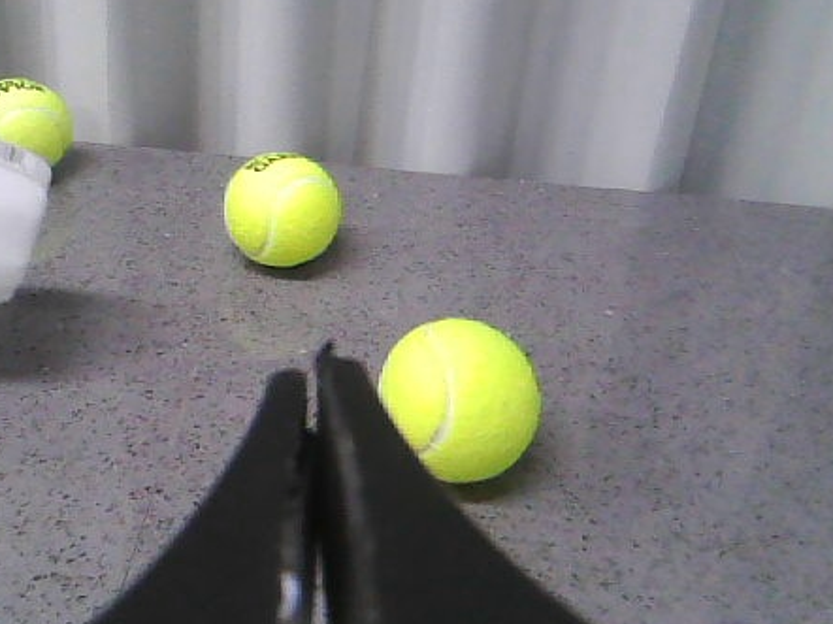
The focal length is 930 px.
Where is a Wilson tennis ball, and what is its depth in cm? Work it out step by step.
Location: (460, 391)
Endpoints: (418, 326), (510, 464)
Size in the image = √((510 - 418)² + (464 - 326)²) = 166 px
Actual size ≈ 6.6 cm
Distance from the camera = focal length · actual size / size in the image = 930 · 6.6 / 166 = 37.0 cm
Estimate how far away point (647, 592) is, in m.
0.352
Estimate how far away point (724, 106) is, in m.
0.688
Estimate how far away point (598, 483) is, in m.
0.403
